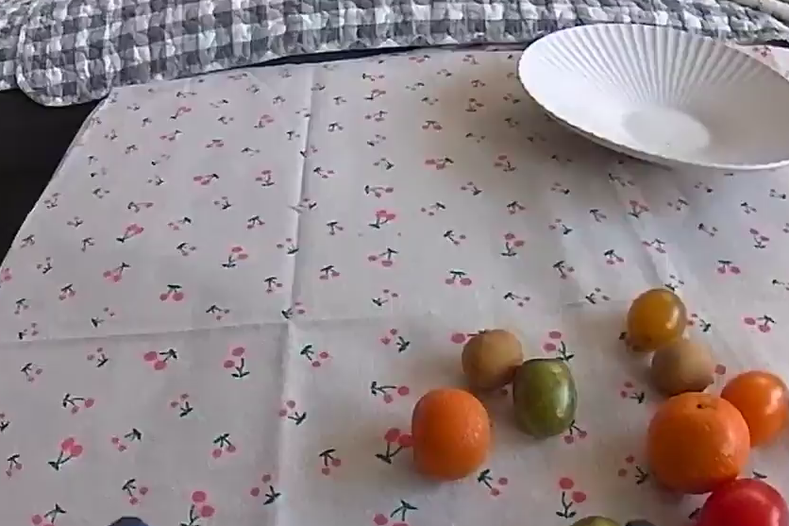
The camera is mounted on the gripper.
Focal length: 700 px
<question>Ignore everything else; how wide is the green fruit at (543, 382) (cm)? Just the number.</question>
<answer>2.6</answer>
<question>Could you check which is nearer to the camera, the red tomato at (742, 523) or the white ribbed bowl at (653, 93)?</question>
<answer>red tomato</answer>
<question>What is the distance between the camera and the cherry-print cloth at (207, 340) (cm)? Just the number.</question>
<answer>34.6</answer>
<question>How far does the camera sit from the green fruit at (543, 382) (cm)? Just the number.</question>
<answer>28.8</answer>
